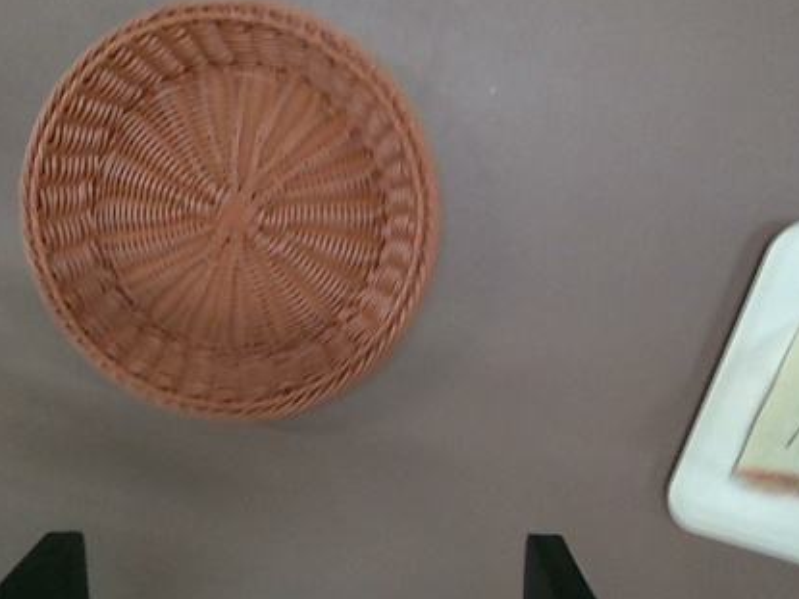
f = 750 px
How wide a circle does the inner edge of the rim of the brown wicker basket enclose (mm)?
272
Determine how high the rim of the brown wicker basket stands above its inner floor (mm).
43
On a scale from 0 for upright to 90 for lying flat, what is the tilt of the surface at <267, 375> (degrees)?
39
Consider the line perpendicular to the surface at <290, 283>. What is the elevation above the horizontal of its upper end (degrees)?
89
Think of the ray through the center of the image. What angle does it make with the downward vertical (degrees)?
10
